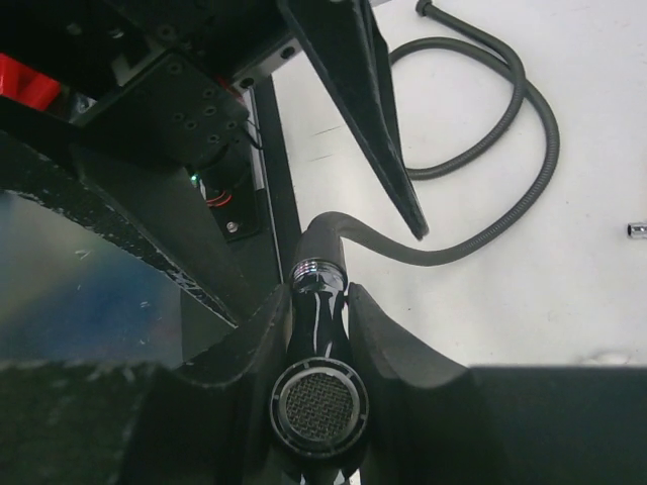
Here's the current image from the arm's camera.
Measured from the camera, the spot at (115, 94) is 13 centimetres away.
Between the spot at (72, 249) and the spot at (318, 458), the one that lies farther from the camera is the spot at (72, 249).
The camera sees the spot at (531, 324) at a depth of 38 centimetres.
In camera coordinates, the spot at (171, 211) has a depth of 14 centimetres.
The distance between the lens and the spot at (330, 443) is 8 centimetres.
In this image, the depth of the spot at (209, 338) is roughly 45 centimetres.
